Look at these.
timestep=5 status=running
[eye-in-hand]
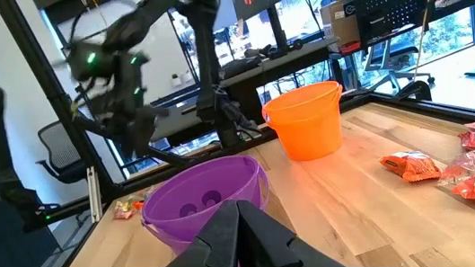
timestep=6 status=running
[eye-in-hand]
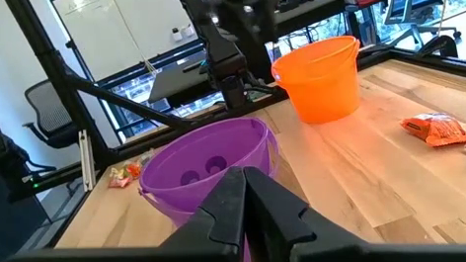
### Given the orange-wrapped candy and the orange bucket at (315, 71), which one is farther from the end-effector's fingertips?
the orange bucket

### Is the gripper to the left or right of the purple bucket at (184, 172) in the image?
right

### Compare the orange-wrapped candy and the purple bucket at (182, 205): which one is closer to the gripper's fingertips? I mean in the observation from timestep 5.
the purple bucket

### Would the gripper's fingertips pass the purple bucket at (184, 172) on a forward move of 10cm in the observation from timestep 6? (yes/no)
no

